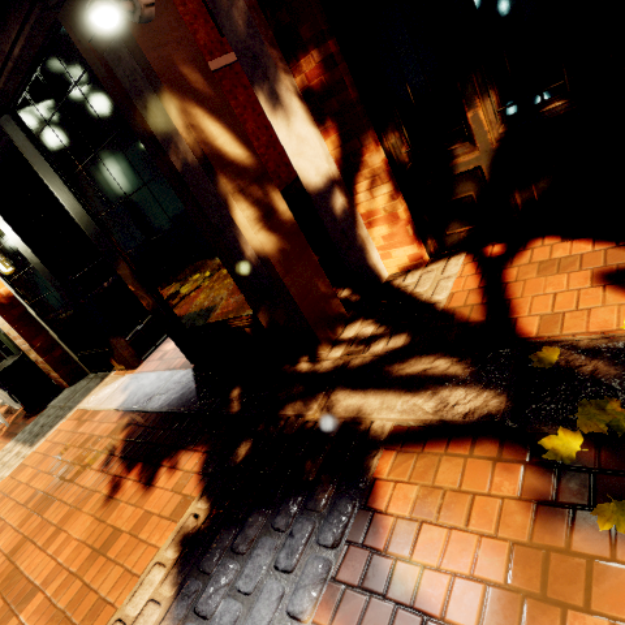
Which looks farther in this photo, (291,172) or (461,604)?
(291,172)

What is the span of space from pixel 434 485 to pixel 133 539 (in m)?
2.14

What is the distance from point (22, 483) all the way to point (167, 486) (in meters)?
2.71

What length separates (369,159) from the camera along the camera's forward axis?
363 centimetres

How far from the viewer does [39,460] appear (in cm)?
483

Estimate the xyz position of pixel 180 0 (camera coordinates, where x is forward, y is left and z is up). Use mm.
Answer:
(10347, 3267, 7571)

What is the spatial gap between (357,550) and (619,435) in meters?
1.25

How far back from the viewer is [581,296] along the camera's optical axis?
272 centimetres

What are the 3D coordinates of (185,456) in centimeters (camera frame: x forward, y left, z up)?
(335, 107, -121)

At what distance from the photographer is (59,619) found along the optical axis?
8.18 feet

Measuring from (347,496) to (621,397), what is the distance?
1382mm

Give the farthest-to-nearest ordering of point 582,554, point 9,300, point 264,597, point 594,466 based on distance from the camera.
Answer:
point 9,300, point 264,597, point 594,466, point 582,554

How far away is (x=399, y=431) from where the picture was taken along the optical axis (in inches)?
97.8

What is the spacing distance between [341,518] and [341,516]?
15 mm

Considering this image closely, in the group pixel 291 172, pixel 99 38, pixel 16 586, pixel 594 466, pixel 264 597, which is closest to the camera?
pixel 594 466

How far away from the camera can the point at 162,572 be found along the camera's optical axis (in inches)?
93.9

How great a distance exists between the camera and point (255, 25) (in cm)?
321

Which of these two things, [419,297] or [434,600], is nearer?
[434,600]

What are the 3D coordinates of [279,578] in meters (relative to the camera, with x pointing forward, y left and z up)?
(2.00, 0.17, -1.33)

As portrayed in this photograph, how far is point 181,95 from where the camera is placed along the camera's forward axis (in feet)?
9.17

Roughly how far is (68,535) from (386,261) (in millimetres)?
3732

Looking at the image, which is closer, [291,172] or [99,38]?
[99,38]

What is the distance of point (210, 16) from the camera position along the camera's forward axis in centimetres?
1105
